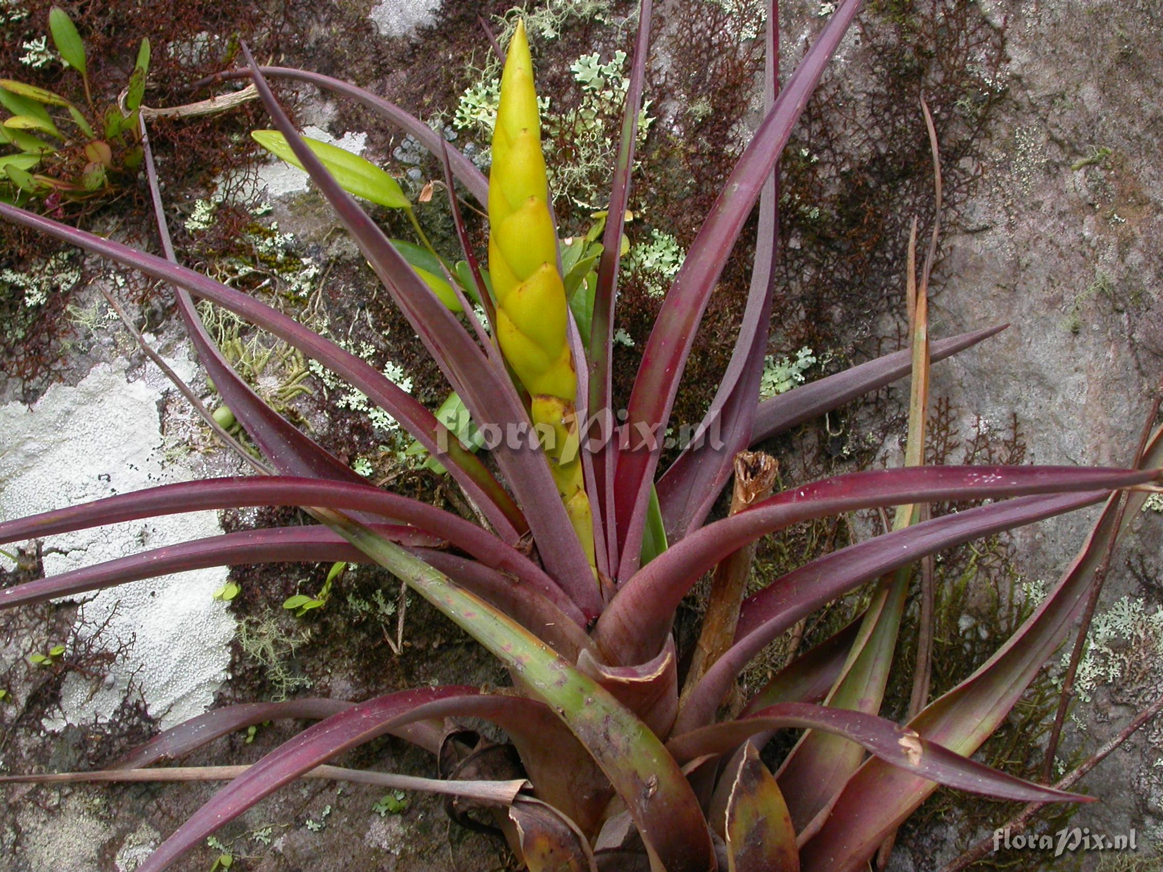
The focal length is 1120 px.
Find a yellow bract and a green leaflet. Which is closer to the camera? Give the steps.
Yellow bract: pixel (535, 283), depth ≈ 39.8 cm
Green leaflet: pixel (341, 169), depth ≈ 51.5 cm
Compare the depths: 39.8 < 51.5
Closer: yellow bract
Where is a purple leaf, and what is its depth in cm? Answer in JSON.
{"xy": [457, 371], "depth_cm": 40.0}
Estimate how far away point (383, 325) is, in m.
0.567
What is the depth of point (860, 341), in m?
0.563
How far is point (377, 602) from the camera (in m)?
0.543
